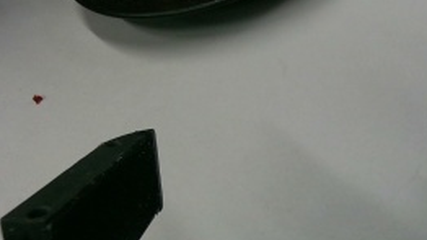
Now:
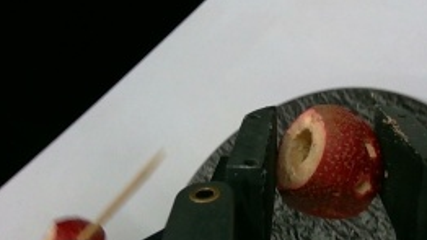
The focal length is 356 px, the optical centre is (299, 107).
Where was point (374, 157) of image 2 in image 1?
on the gripper
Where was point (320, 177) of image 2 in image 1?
moved
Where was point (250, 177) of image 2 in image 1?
on the gripper
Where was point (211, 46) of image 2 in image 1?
out of view
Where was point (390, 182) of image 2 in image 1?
on the gripper
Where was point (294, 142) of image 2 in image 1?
moved
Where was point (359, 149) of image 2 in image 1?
on the gripper
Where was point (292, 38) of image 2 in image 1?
out of view
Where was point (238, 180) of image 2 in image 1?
on the gripper
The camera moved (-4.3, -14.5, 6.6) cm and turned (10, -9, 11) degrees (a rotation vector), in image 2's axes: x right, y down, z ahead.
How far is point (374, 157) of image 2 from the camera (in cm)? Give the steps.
Same point in image 1: it moves with the camera, so can't triangulate
Depth ≈ 8.7 cm
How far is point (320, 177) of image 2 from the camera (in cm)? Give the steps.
Same point in image 1: it moved, so can't triangulate
Depth ≈ 8.0 cm
